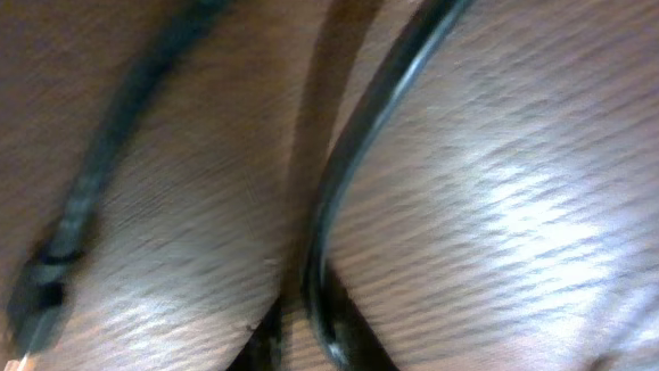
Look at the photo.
Estimate depth: the small plug seen at [36, 301]. Tell me briefly.
8.7 cm or so.
how far away is the spot at [535, 273] from the camera in this shot
Tell me briefly.
Looks like 9.0 cm.
How far does the camera sit from the spot at [552, 145]? Tell me briefly.
Depth: 7.2 cm.
The spot at [16, 76]: more than 8.9 cm from the lens or not? Reply YES or NO.
NO.
Quick check: how far is the small plug seen at [36, 301] from the spot at [535, 273]? Tell me briefly.
Around 12.1 cm, point to point.
Tell me by how much the spot at [83, 360] is farther from the camera than the spot at [38, 101]. Tell me briefly.
Approximately 4.0 cm.
Is the spot at [517, 147] less than 5 cm out from the lens? Reply YES or NO.
NO.
What's the z-distance of the spot at [153, 263] from the camera? Tell me briefly.
Estimated at 8.5 cm.
